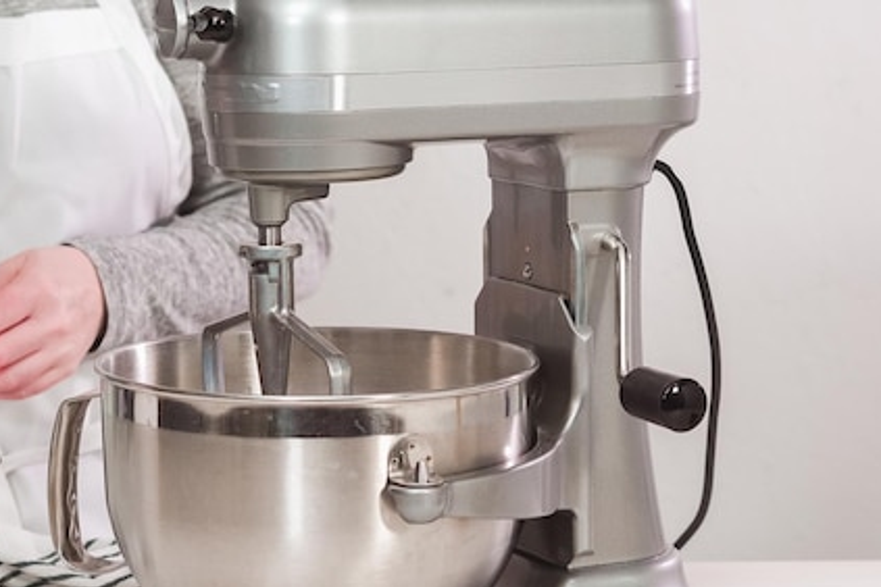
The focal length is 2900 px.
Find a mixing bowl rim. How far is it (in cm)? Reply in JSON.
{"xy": [323, 398], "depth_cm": 147.0}
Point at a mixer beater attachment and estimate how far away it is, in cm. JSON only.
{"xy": [273, 302], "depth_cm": 153.4}
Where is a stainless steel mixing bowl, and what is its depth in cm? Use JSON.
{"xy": [307, 492], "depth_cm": 147.9}
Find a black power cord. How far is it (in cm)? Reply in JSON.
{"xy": [713, 352], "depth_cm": 171.9}
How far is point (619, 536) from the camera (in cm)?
162.6
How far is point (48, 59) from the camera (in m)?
2.067
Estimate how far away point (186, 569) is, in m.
1.514
